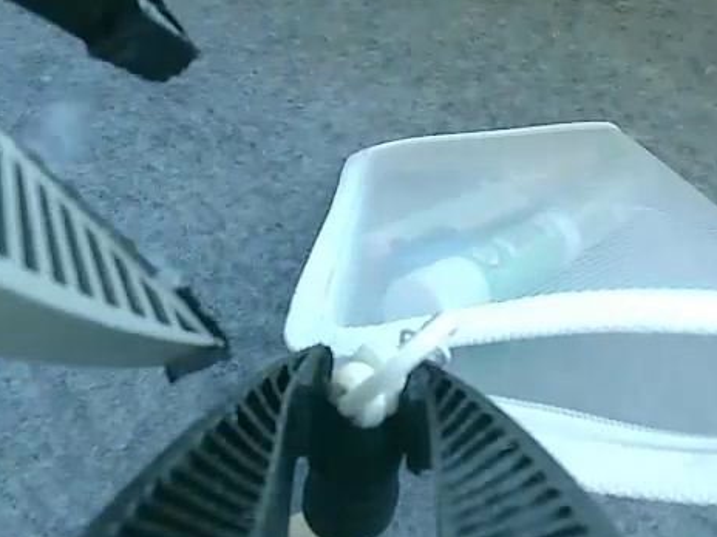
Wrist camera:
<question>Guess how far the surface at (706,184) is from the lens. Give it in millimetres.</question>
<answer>312</answer>
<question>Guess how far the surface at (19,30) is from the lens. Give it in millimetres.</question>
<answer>410</answer>
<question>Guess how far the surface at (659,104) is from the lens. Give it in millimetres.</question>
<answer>347</answer>
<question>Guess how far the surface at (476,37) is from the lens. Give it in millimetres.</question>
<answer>389</answer>
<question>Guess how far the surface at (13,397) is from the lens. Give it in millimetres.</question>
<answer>264</answer>
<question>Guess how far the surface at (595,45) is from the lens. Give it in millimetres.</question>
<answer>381</answer>
